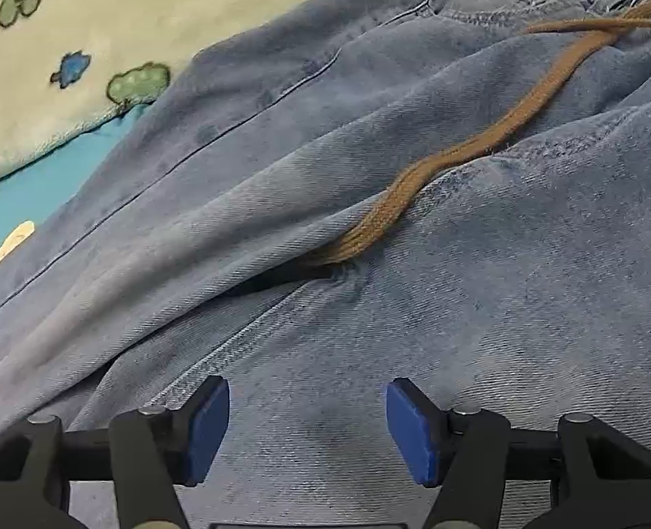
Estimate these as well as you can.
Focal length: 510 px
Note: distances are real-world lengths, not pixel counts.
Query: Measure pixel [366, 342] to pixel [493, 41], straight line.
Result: 17.0cm.
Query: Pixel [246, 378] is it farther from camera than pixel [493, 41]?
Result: No.
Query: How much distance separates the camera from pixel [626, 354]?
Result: 14.2cm.
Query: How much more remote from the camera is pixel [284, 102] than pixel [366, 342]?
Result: 10.9cm.
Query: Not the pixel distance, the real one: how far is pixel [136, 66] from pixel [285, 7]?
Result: 15.4cm.
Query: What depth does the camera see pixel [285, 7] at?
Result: 39.9cm.
